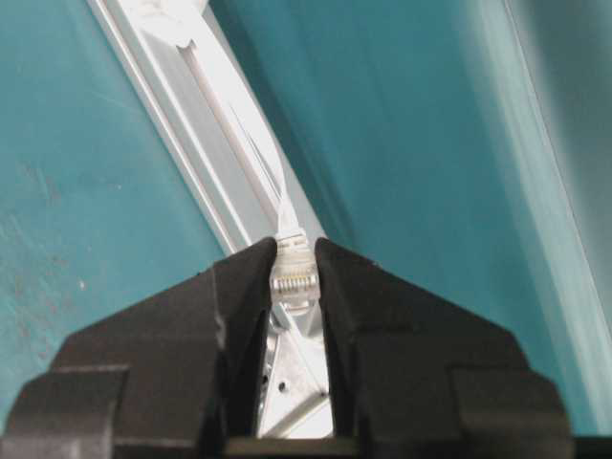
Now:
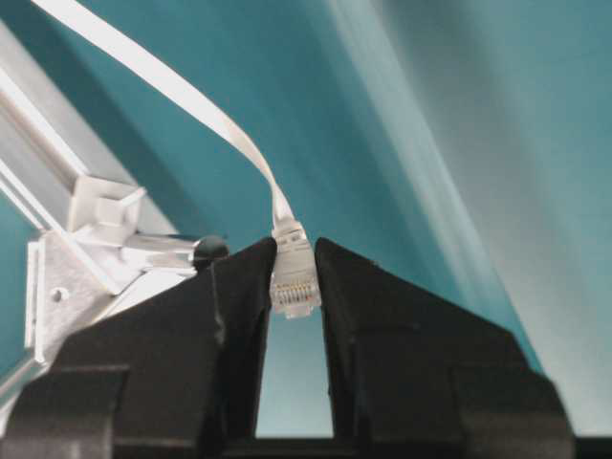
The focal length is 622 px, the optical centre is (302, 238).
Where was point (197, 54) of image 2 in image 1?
[406, 192]
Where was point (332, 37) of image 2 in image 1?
[515, 189]
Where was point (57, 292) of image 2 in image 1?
[282, 382]
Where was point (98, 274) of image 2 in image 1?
[317, 373]
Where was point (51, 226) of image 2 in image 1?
[288, 326]
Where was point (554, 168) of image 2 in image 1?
out of view
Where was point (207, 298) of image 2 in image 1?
on the gripper
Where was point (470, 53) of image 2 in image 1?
out of view
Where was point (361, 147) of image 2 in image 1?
[528, 289]
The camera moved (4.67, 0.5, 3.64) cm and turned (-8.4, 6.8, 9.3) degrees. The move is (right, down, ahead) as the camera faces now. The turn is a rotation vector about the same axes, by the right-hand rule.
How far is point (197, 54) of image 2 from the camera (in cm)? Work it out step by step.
Same point in image 1: (406, 192)
Lens distortion: small
With the camera's turn undone = (406, 192) rotated by (8.4, -6.8, -9.3) degrees = (317, 89)
Parallax in x = 317 − 197 = 120 px
Pixels from centre = 317 − 302 = 15 px
Depth = (focal length × move right − pixels from centre × move ahead) / parallax = (622 × 4.67 − 15 × 3.64) / 120 = (2904.74 − 54.6) / 120 = 2850.14 / 120 = 23.8 cm
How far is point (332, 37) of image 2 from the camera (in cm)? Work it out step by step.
Same point in image 1: (515, 189)
Lens distortion: small
With the camera's turn undone = (515, 189) rotated by (8.4, -6.8, -9.3) degrees = (422, 71)
Parallax in x = 422 − 332 = 90 px
Pixels from centre = 422 − 302 = 120 px
Depth = (focal length × move right − pixels from centre × move ahead) / parallax = (622 × 4.67 − 120 × 3.64) / 90 = (2904.74 − 436.8) / 90 = 2467.94 / 90 = 27.4 cm
